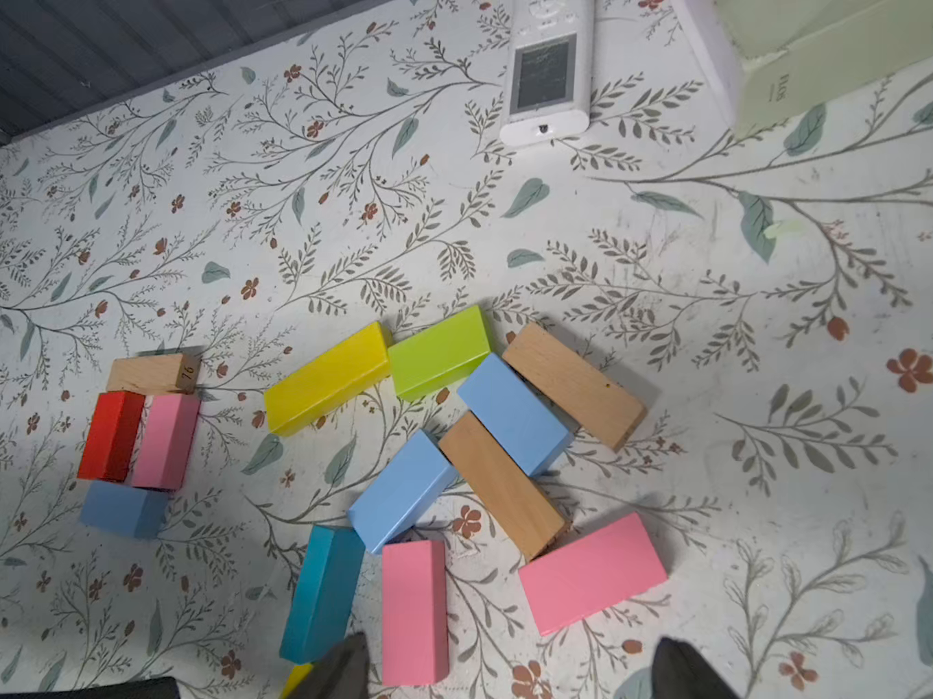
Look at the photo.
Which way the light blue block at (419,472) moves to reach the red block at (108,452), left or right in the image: left.
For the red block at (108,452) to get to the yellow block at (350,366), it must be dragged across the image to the right.
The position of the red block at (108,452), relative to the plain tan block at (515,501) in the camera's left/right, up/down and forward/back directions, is 28.9 centimetres to the left, 1.2 centimetres up and 10.2 centimetres forward.
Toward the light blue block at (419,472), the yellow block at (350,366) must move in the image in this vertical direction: down.
